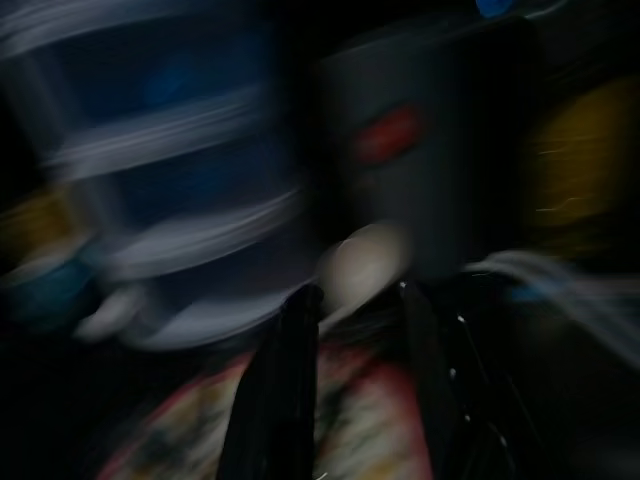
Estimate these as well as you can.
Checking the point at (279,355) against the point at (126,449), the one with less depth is the point at (279,355).
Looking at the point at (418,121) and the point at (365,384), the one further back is the point at (418,121).
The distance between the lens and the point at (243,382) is 77 millimeters.
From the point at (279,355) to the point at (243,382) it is 8 millimeters.
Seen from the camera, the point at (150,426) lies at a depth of 307 millimeters.
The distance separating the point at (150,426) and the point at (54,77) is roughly 287 millimeters.
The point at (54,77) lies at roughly 332 millimeters from the camera.
